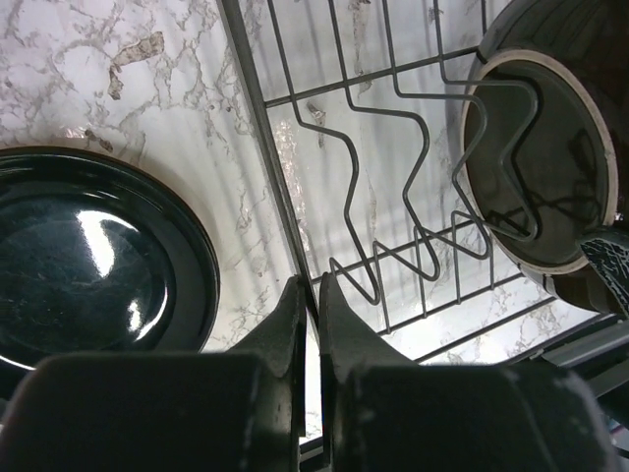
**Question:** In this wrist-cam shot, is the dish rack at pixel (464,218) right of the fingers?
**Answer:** yes

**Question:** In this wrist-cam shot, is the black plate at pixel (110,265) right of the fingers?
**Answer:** no

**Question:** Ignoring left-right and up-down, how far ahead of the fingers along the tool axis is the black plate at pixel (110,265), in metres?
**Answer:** 0.040 m

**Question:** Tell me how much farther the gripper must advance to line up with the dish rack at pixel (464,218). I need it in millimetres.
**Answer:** 114 mm

